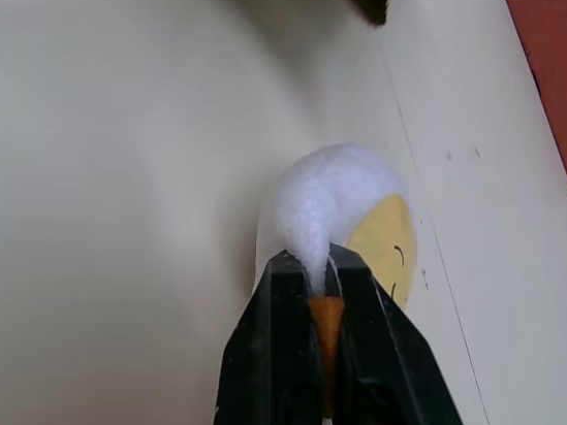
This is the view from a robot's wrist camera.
Prompt: Please determine how far apart pixel x=305, y=282 and the egg toy at x=344, y=210 are. (Unit: centimeters) Just the number.
Response: 3.5

Prompt: Does the egg toy at x=344, y=210 or pixel x=186, y=285 sit farther from the camera?
Response: pixel x=186, y=285

Prompt: distance camera pixel x=184, y=175
(Unit: centimeters) Just the number.
Response: 13.7

Prompt: Distance from pixel x=430, y=162 to pixel x=296, y=139 (centimeters)? Just the number.
Response: 11.5

Prompt: Distance from pixel x=298, y=127 to pixel x=184, y=175 (centimeters)? Just the number.
Response: 6.8

Prompt: Need depth of pixel x=298, y=127 from the camera. (Unit: centimeters) Just the number.
Response: 18.5

Prompt: I'm checking: pixel x=289, y=119 further than 10 cm from the camera?
Response: Yes.

Prompt: Is pixel x=430, y=162 less than 40 cm out from the lens?
Response: Yes.

